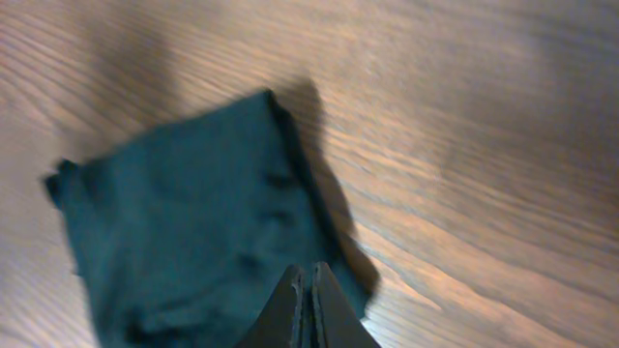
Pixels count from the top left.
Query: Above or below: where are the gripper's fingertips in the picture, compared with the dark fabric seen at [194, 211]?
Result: Below
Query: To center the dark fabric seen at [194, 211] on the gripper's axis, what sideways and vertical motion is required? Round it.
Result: 9 cm to the left, then 6 cm down
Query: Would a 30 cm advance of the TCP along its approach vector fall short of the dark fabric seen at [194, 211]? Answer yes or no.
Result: No
